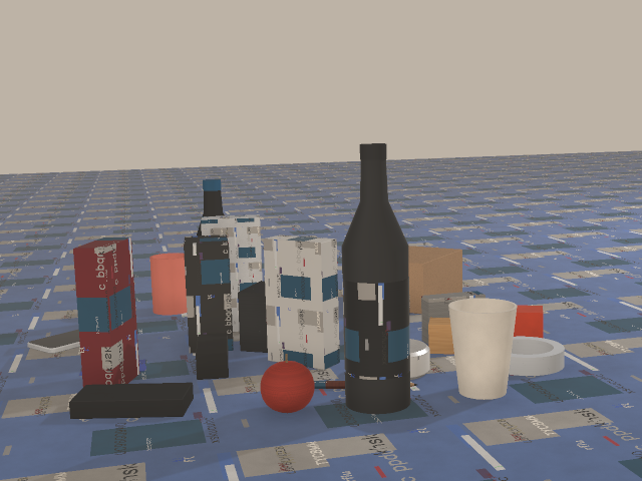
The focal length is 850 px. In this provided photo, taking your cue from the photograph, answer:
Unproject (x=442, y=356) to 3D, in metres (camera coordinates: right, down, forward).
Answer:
(0.168, 0.160, 1.175)

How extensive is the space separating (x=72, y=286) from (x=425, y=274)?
75.7 centimetres

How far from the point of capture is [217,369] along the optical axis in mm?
1107

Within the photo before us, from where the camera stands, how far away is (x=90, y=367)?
1053 mm

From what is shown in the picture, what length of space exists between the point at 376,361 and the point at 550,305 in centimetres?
60.7

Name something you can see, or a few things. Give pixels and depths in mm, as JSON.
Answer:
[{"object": "bottle", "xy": [375, 297], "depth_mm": 938}, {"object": "box", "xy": [302, 300], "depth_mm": 1133}]

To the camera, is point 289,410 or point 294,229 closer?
point 289,410

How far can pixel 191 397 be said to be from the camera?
101.8 centimetres

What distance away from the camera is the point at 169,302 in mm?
1470

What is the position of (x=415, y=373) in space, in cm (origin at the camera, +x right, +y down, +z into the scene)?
(12.0, 16.8, 107.3)

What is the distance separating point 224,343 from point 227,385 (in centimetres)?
8.1

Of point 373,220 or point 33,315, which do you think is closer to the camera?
point 373,220

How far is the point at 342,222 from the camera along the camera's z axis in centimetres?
262.4

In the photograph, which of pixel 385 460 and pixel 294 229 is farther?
pixel 294 229

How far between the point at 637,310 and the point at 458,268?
1.030ft

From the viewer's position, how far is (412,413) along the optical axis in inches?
37.68

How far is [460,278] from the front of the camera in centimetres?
154.1

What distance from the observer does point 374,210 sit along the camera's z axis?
0.943m
